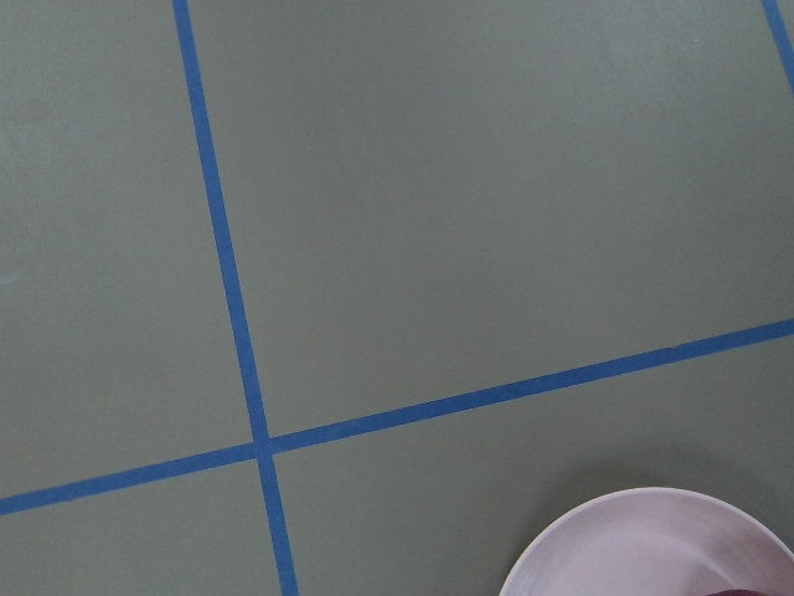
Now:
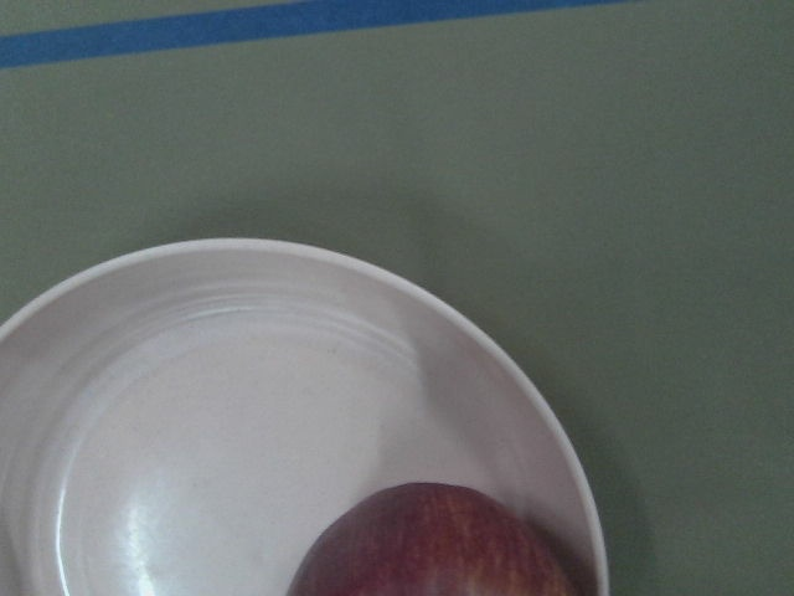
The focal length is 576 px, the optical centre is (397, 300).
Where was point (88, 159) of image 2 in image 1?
[517, 451]
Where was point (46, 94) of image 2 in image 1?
[491, 421]
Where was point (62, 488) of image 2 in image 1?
out of view
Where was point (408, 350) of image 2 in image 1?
[705, 528]
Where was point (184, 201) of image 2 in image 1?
[568, 466]
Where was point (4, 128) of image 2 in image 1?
[471, 441]
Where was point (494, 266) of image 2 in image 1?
[726, 476]
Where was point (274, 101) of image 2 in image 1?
[606, 410]
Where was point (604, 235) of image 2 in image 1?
[774, 453]
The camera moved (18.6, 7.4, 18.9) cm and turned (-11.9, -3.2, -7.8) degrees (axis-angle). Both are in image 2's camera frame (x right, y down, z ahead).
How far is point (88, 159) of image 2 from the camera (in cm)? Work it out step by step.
Match in image 1: (517, 451)
Lens distortion: small
Without the rotation = (517, 451) rotated by (11.9, 3.2, 7.8) degrees = (533, 346)
Shift in x = 533 − 88 = 445 px
Pixels from centre = 533 − 397 = 136 px
Depth = (focal length × move right − pixels from centre × move ahead) ÷ shift = (576 × 18.6 − 136 × 18.9) ÷ 445 = (10713.6 − 2570.4) ÷ 445 = 8143.2 ÷ 445 = 18.3 cm
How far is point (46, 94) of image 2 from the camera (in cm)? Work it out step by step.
Match in image 1: (491, 421)
Lens distortion: small
Without the rotation = (491, 421) rotated by (11.9, 3.2, 7.8) degrees = (513, 314)
Shift in x = 513 − 46 = 467 px
Pixels from centre = 513 − 397 = 116 px
Depth = (focal length × move right − pixels from centre × move ahead) ÷ shift = (576 × 18.6 − 116 × 18.9) ÷ 467 = (10713.6 − 2192.4) ÷ 467 = 8521.2 ÷ 467 = 18.2 cm
